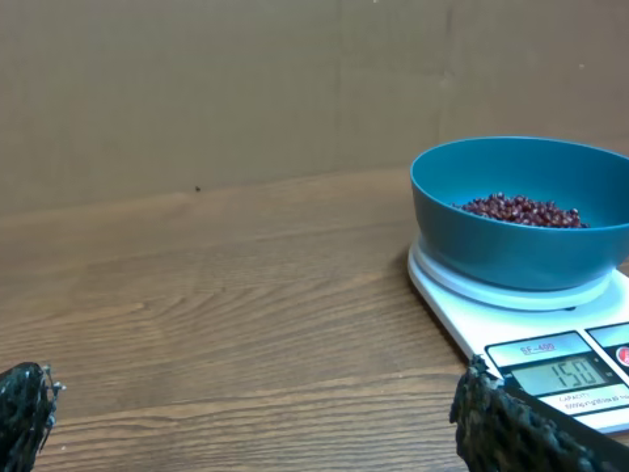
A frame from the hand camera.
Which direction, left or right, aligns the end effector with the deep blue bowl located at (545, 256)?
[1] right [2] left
[1] right

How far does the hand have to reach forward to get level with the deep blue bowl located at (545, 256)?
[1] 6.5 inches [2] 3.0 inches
[1] 6.5 inches

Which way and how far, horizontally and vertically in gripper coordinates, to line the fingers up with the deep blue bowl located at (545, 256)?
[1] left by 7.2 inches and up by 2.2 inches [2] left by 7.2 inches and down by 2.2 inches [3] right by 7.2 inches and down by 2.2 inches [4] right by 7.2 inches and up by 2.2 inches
[3] right by 7.2 inches and down by 2.2 inches

